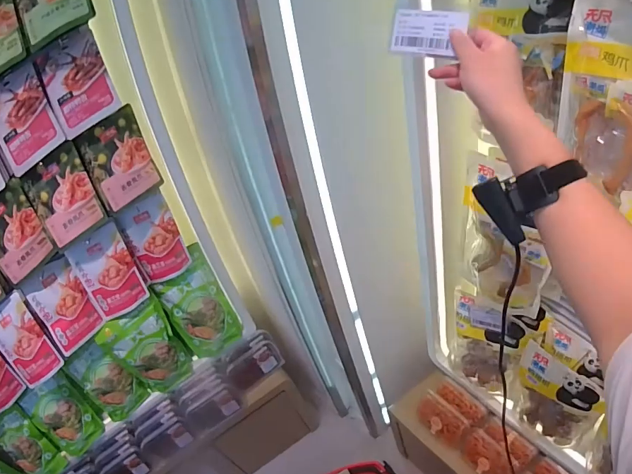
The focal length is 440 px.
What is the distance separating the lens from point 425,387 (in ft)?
3.84

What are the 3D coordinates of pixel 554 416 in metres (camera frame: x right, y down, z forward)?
(0.510, 0.395, 0.792)

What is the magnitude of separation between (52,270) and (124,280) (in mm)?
225

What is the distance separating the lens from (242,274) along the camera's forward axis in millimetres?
1652

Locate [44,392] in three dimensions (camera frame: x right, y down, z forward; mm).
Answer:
(-931, 454, 1163)

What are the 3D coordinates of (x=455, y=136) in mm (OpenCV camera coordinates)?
(263, -199, 803)

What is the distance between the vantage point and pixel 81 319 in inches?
43.75

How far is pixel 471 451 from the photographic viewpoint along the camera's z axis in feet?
3.23

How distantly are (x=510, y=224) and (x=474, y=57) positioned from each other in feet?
0.56

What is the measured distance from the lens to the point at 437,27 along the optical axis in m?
0.43

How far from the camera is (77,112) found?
3.019 ft

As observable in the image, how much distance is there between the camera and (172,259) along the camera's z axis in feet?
4.12

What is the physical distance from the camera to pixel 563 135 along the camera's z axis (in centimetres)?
51.6

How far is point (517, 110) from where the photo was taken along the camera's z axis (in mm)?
362
